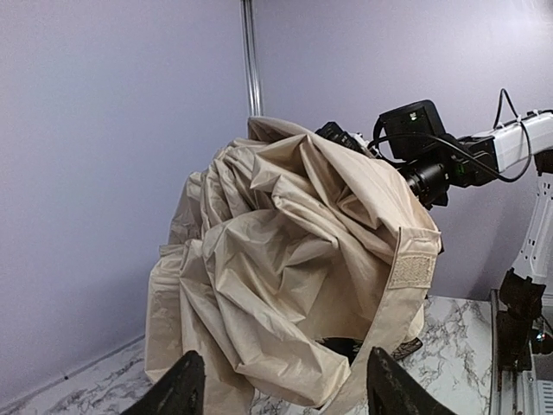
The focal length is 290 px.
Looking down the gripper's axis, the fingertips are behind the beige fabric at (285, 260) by 0.081 m.
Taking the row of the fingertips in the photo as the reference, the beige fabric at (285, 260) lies above it.
